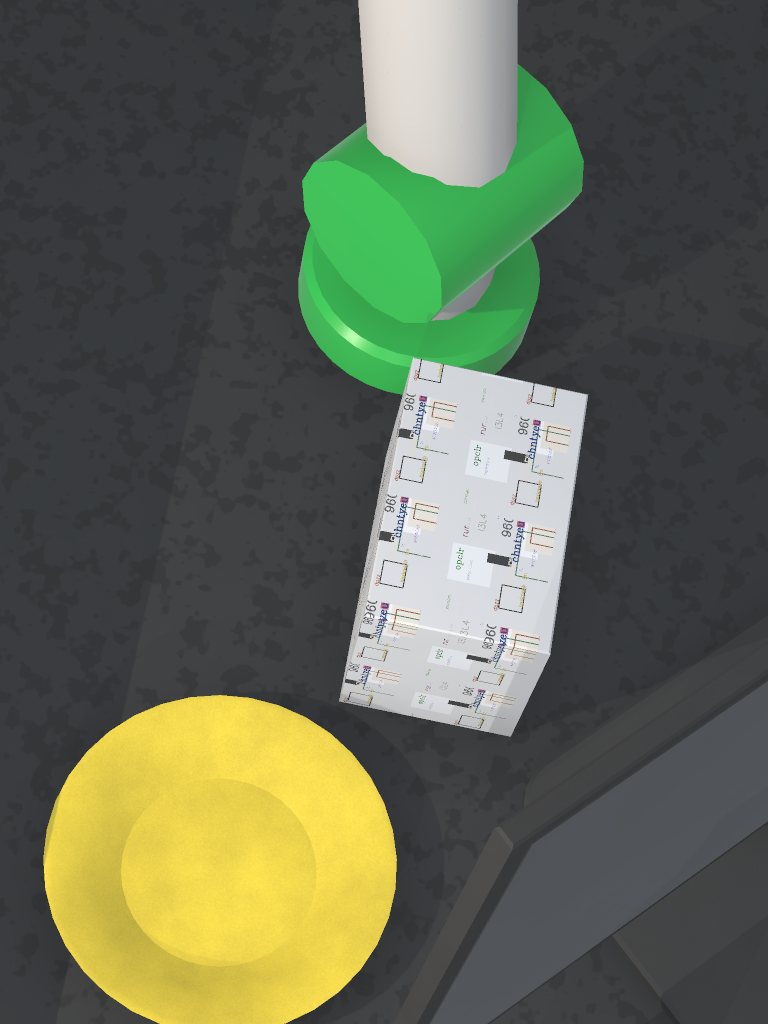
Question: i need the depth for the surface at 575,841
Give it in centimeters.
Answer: 70.0cm

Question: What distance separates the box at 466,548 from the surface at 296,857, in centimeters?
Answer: 16.0cm

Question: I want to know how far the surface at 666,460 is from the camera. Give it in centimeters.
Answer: 116.9cm

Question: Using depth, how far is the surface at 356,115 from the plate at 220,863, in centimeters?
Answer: 42.2cm

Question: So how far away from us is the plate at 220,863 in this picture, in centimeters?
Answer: 104.1cm

